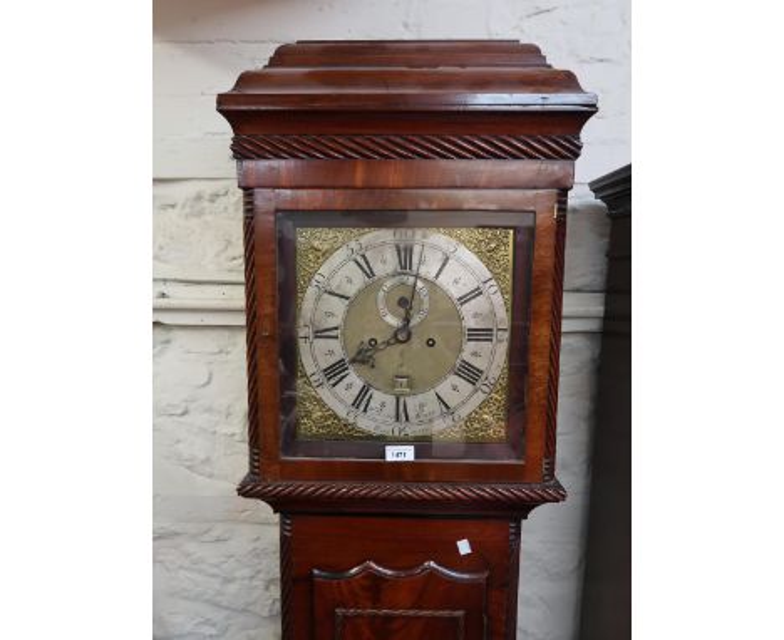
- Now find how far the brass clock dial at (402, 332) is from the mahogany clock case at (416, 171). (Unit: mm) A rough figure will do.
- 222 mm
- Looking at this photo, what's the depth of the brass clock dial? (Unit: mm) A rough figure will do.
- 1081 mm
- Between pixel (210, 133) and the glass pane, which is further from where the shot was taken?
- pixel (210, 133)
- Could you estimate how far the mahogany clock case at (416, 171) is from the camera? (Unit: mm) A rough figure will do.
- 1034 mm
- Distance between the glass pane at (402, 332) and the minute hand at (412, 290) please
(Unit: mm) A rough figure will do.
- 61 mm
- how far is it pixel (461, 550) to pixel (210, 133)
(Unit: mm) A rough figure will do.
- 837 mm
